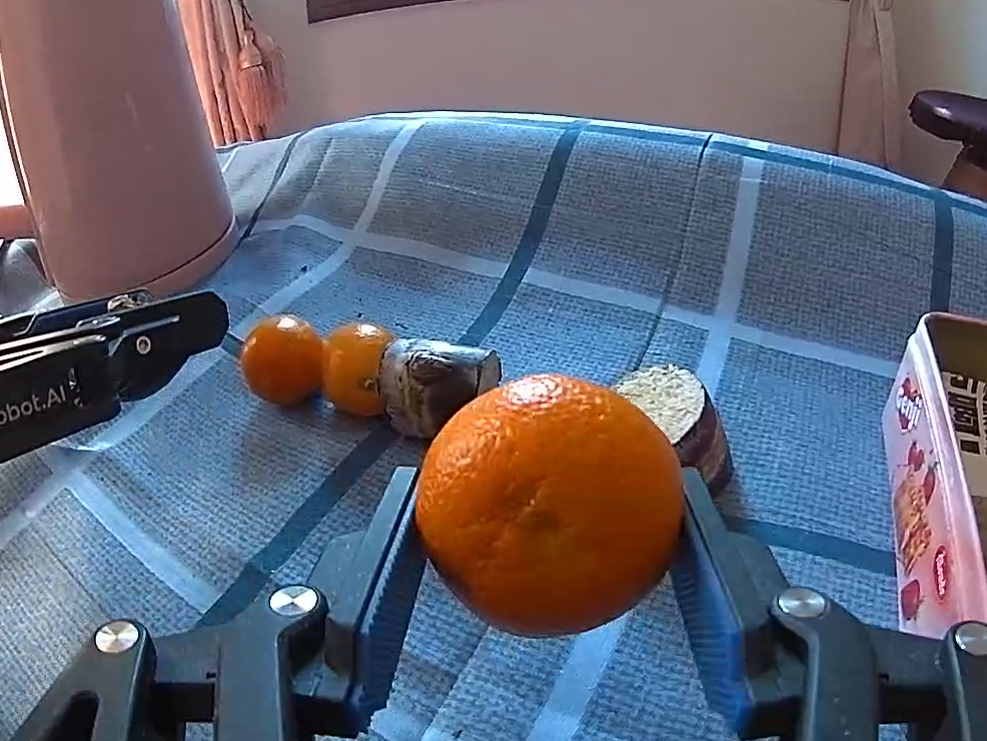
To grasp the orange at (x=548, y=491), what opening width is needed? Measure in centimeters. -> ~4.3 cm.
